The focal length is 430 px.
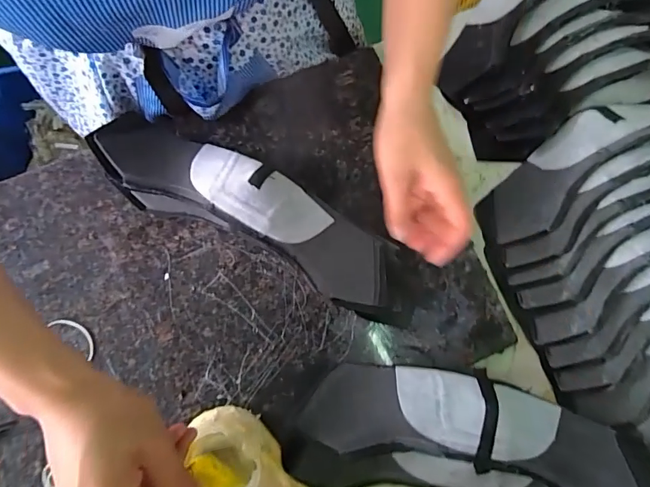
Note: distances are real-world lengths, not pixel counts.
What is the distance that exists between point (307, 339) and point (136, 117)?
28.9 cm

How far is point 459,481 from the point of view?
39.0 centimetres

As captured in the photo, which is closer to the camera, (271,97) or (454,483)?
(454,483)

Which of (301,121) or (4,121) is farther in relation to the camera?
(4,121)

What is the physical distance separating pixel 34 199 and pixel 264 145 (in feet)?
0.800

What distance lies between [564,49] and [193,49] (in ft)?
1.267

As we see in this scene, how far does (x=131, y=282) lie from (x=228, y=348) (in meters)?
0.119

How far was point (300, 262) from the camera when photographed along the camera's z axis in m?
0.411

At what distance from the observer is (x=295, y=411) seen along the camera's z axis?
40.4 cm

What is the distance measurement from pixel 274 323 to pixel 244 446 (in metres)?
0.109

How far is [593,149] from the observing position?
0.415m

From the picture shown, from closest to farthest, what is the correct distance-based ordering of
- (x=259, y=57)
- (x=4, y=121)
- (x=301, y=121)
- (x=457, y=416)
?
(x=457, y=416), (x=259, y=57), (x=301, y=121), (x=4, y=121)

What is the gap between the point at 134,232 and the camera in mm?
446

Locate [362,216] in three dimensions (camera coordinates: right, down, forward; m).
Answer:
(0.040, -0.029, 0.446)

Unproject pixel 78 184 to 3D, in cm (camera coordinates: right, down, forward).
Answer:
(-25.9, -6.3, 46.0)

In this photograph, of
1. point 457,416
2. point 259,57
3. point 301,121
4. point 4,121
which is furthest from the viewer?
point 4,121

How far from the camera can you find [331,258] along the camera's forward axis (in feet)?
1.355

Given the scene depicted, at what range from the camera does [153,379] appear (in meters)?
0.419

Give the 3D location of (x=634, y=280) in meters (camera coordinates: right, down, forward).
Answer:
(0.302, 0.036, 0.404)

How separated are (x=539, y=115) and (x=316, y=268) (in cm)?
28.2

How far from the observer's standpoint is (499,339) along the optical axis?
0.412m

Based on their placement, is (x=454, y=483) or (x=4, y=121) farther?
(x=4, y=121)

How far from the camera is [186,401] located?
1.363 feet
